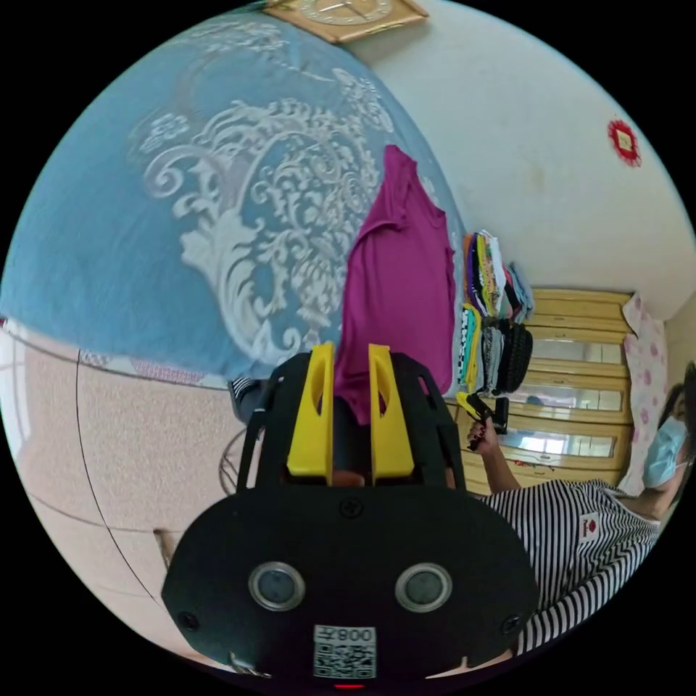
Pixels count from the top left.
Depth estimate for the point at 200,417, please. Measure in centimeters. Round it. 100cm
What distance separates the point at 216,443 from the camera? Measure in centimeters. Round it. 107cm
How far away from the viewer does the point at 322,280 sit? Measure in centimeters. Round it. 39cm
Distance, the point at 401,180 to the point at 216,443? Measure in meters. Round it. 1.71m
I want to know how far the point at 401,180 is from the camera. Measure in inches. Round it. 24in
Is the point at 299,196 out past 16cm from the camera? yes
